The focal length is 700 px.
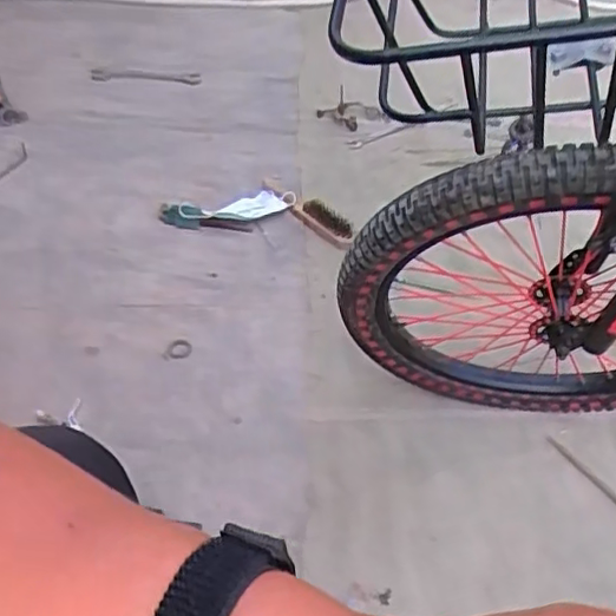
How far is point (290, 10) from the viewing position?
185.0cm

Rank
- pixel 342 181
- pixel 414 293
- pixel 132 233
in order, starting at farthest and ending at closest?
pixel 342 181 > pixel 132 233 > pixel 414 293

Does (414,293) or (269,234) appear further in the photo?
(269,234)

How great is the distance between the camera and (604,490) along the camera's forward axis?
2.867ft

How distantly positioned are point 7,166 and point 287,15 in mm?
863

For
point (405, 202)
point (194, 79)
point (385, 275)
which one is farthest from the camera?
point (194, 79)

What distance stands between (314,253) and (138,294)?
29.9 cm

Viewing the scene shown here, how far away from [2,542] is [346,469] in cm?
73.5

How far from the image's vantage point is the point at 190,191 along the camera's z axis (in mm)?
1367

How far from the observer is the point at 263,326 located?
1.089m

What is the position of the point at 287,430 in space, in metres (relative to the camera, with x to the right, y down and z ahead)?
(-0.028, 0.167, 0.960)

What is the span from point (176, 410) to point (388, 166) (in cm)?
64.8

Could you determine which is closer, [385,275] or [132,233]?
[385,275]

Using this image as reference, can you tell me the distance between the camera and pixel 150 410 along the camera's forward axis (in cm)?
98.1

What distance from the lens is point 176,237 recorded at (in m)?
1.249

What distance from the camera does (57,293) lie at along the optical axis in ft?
3.766

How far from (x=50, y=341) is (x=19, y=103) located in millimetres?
936

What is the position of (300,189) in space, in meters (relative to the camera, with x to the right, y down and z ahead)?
(-0.015, -0.230, 1.362)

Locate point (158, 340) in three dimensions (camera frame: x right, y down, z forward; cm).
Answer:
(-22.8, 5.0, 107.1)

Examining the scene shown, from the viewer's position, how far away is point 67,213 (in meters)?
1.294

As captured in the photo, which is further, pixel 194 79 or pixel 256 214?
pixel 194 79

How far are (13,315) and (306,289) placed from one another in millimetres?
467

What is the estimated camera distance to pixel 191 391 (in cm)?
101.9
